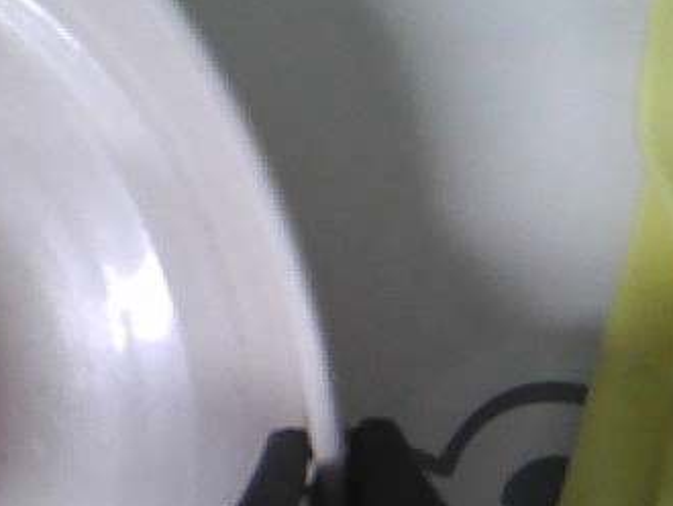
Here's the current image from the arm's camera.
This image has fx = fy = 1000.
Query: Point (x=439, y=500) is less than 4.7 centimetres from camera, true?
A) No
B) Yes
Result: A) No
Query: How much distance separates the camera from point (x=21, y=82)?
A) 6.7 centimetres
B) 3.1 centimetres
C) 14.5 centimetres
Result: C) 14.5 centimetres
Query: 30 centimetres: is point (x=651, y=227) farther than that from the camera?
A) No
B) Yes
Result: A) No
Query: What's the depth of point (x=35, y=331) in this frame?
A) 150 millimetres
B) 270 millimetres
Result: A) 150 millimetres
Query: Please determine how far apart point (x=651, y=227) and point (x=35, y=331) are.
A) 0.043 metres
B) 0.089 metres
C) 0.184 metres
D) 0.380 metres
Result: B) 0.089 metres
